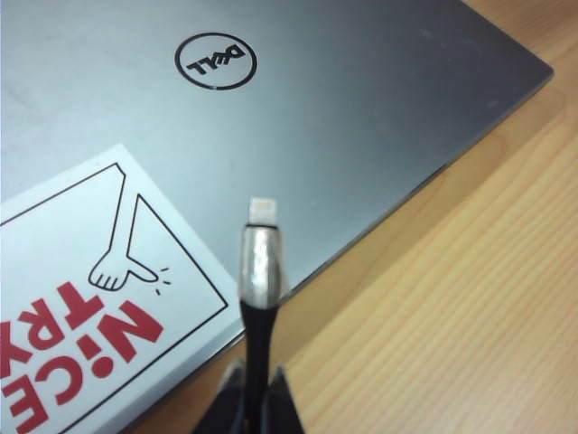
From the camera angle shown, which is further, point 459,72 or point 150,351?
point 459,72

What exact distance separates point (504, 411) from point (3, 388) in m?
0.180

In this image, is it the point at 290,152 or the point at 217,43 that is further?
the point at 217,43

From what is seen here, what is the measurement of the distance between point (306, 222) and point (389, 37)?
0.432ft

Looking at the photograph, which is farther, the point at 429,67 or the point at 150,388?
the point at 429,67

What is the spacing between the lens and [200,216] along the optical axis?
0.539ft

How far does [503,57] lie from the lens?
24.0 centimetres

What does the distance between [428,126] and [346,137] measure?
0.045 m

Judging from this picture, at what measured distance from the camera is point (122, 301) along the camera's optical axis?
14.4 centimetres

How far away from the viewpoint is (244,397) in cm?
8.5

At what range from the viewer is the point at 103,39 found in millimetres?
201

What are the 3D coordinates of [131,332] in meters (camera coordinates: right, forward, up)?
(-0.056, 0.140, -0.039)

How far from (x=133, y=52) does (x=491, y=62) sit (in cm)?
19.5

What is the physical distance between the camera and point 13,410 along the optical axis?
124mm

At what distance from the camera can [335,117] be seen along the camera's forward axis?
0.656 feet

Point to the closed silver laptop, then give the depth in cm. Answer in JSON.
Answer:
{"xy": [361, 118], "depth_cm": 20.2}

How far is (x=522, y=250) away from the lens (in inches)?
7.96

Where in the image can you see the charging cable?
[259, 272]

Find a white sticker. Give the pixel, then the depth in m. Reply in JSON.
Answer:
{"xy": [82, 299], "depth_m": 0.143}

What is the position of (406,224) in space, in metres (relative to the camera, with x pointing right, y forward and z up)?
(0.054, 0.200, -0.003)
